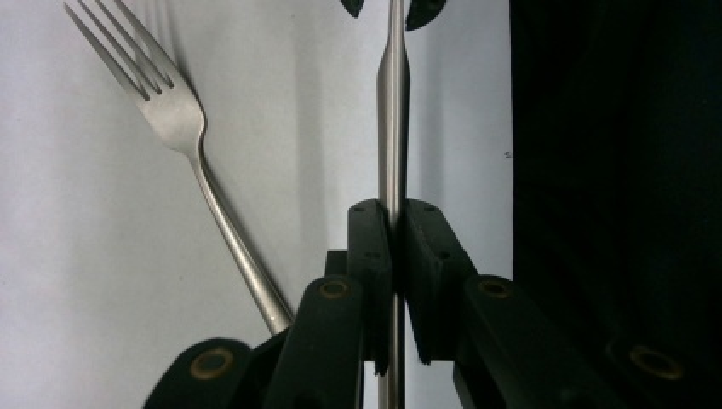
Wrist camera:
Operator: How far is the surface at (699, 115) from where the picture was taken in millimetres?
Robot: 171
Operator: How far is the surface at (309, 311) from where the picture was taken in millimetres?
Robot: 62
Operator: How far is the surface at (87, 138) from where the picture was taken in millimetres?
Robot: 160
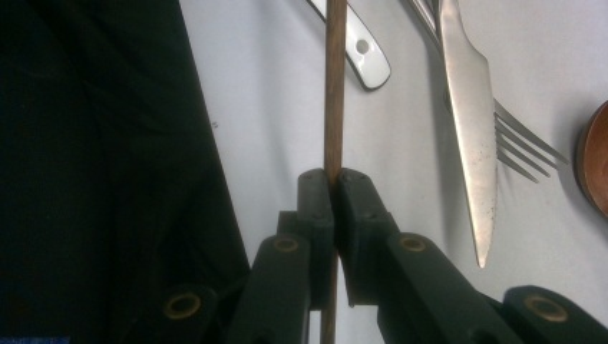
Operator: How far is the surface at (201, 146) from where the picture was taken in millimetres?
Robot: 198
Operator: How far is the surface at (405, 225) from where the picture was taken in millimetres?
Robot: 155
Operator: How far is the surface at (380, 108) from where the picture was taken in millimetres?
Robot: 156
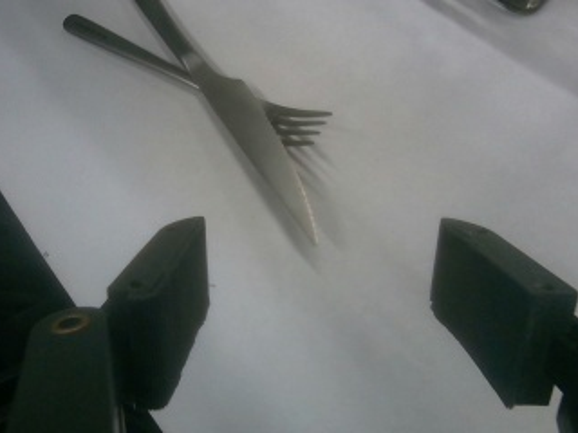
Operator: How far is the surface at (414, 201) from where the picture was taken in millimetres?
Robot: 183
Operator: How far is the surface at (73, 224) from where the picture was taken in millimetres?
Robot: 201
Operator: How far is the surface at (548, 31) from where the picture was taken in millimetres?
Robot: 201
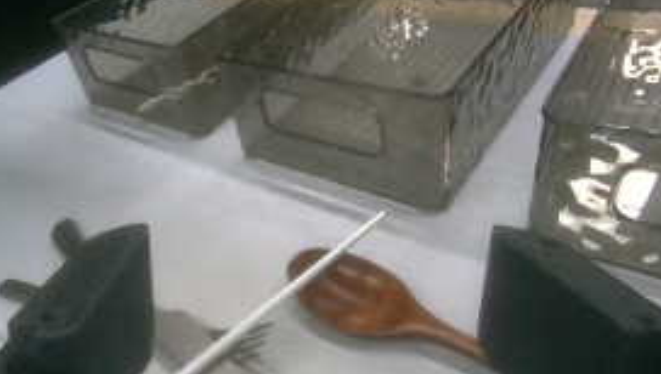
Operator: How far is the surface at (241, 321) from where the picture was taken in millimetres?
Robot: 262
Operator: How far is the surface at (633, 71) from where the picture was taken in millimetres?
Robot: 398
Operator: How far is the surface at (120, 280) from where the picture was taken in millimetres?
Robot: 76
